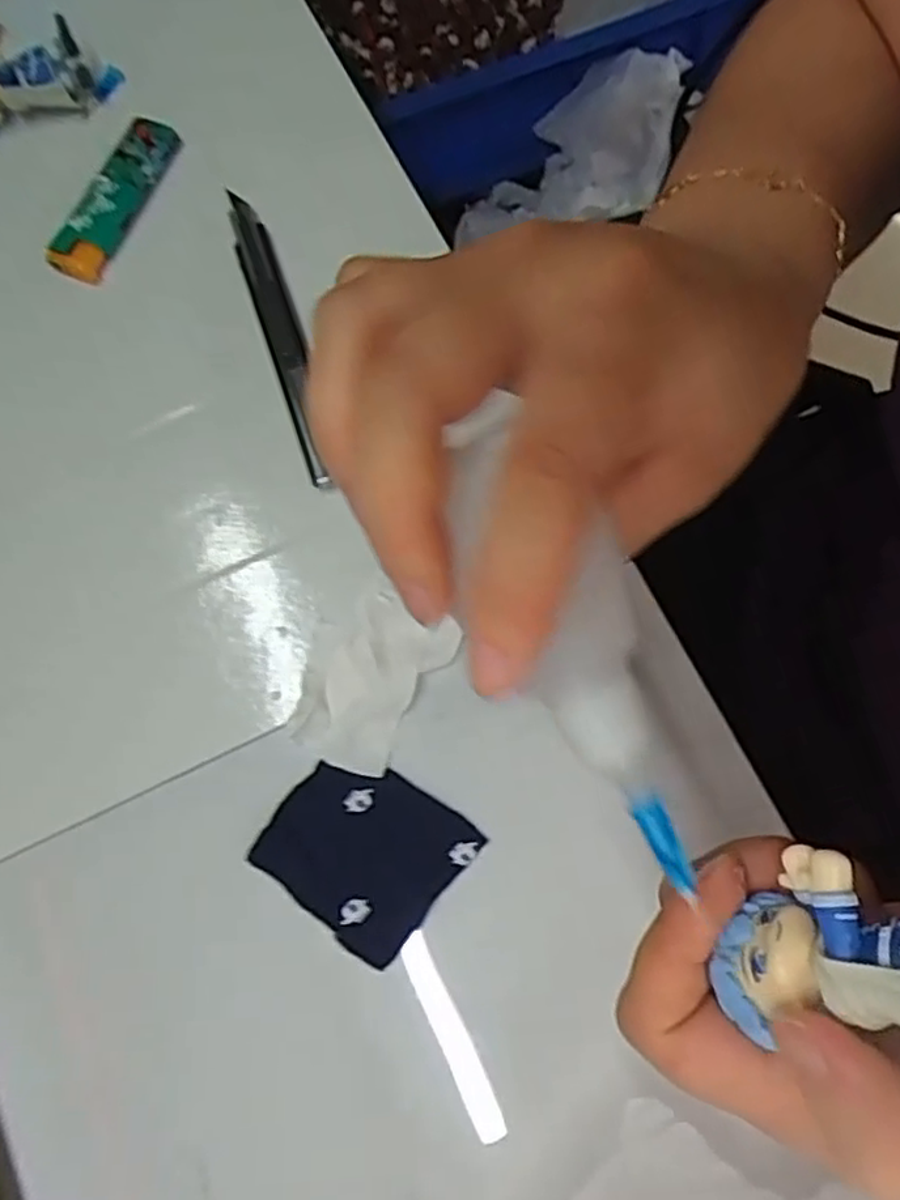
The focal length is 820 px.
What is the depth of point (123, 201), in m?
0.347
